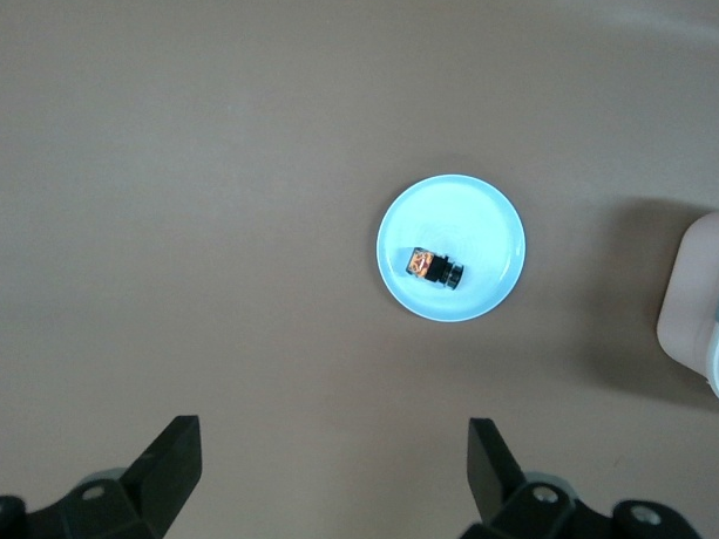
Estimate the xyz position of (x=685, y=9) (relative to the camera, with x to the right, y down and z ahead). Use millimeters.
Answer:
(397, -317, 549)

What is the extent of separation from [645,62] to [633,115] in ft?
0.21

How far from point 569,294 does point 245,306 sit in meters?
0.42

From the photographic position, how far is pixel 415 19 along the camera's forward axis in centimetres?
56.2

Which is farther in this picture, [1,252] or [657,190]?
[1,252]

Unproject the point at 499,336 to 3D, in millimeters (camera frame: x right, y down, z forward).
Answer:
(184, 89, 597)

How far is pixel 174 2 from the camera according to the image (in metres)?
0.57

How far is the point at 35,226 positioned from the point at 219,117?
0.29 meters

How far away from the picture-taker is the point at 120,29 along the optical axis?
1.891 feet

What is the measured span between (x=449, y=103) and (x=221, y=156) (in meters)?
0.30

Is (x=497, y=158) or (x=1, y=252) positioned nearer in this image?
(x=497, y=158)

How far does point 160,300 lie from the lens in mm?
610

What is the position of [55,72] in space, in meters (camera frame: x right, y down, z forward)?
(-0.392, -0.255, 0.585)

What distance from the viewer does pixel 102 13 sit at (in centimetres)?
57.5

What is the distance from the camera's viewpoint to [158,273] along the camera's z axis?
60.6 cm

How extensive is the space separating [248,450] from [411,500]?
9.29 inches

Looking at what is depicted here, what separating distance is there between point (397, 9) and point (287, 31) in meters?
0.14

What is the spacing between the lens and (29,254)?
2.003 feet

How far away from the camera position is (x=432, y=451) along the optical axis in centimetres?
61.6

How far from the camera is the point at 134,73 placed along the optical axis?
58.1 cm

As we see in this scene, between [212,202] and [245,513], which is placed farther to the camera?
[245,513]
